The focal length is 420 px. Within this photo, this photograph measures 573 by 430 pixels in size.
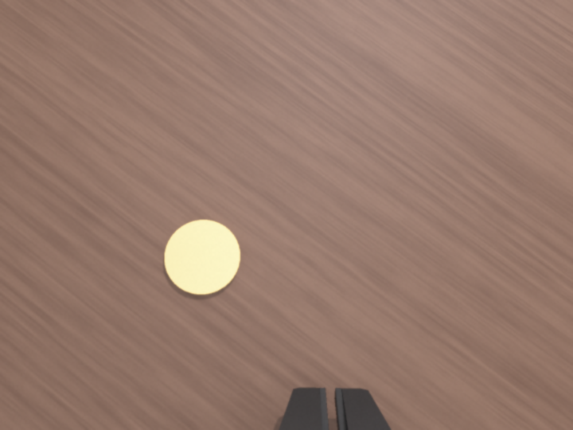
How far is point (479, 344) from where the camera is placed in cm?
14.0

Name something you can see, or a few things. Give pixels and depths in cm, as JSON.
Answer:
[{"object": "coin", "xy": [202, 257], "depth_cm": 13.6}]

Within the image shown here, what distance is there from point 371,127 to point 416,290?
60mm

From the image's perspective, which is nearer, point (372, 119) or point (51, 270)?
point (51, 270)

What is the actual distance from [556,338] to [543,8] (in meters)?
0.132

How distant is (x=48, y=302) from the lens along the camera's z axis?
130mm

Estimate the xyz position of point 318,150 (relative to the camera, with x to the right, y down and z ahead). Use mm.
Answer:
(12, -23, 150)

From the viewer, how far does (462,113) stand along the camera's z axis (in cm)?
15.9

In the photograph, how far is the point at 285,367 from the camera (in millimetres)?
132

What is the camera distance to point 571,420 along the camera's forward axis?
0.137 m

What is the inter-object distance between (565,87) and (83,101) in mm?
182

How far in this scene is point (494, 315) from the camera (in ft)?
0.467

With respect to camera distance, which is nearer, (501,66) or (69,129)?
(69,129)

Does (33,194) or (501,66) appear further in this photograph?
(501,66)

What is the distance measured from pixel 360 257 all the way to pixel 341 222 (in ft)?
0.045

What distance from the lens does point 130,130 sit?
0.146 meters

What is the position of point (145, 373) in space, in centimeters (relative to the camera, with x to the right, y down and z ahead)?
(-4.3, 4.8, 12.8)

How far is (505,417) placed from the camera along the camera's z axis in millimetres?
135
